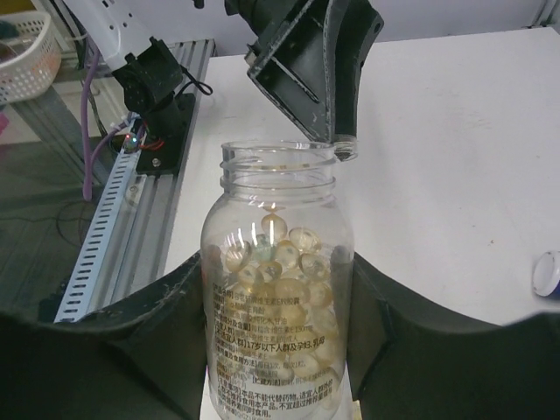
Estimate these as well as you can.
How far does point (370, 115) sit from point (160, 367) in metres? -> 0.563
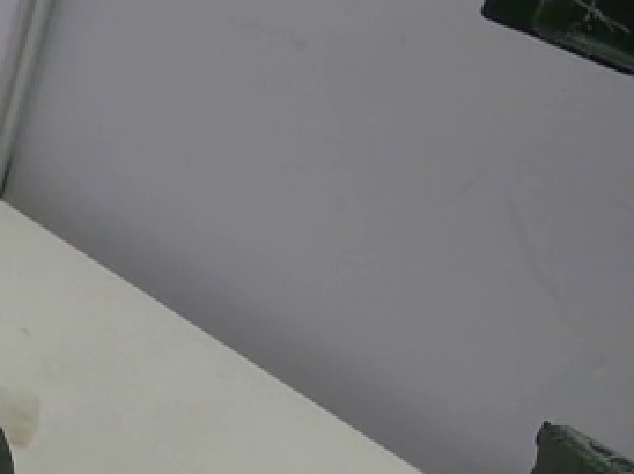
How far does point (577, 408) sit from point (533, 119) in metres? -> 0.264
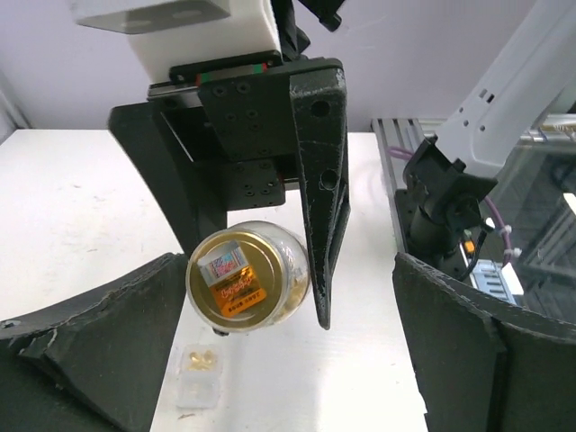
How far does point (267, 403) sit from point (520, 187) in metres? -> 0.494
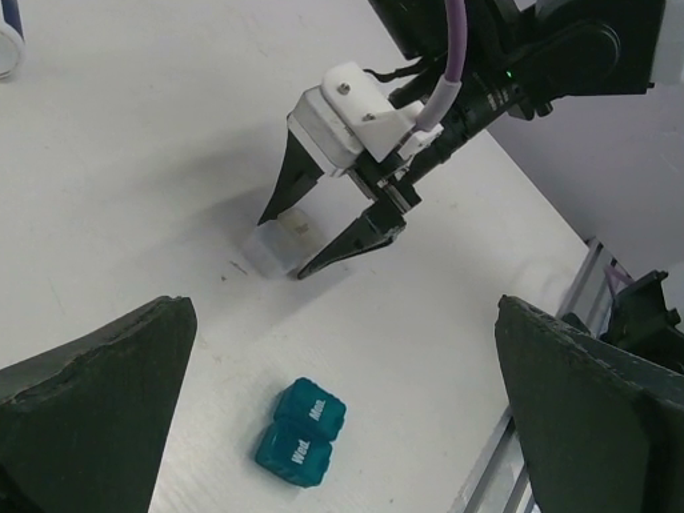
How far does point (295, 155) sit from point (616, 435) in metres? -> 0.291
